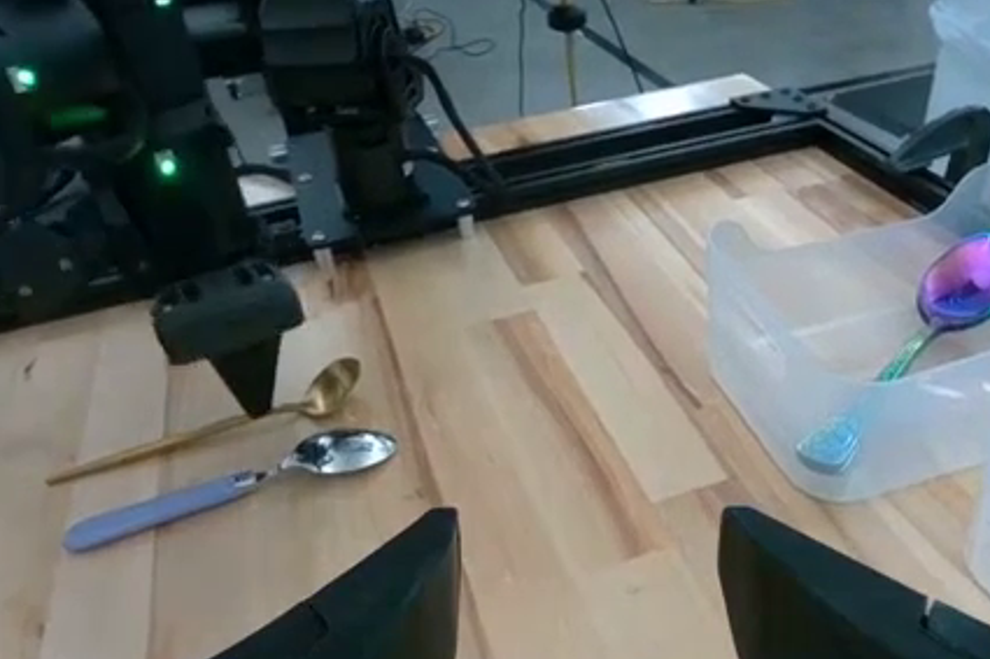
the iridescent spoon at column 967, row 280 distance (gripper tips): 37.8 cm
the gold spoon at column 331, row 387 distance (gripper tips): 33.7 cm
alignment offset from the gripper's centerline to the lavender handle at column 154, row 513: 19.5 cm to the left / 12.4 cm down
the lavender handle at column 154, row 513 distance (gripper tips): 32.8 cm
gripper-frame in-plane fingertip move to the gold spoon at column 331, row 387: 12.2 cm to the left / 8.3 cm down
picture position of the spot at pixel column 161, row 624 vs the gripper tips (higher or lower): lower
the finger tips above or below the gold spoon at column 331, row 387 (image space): below
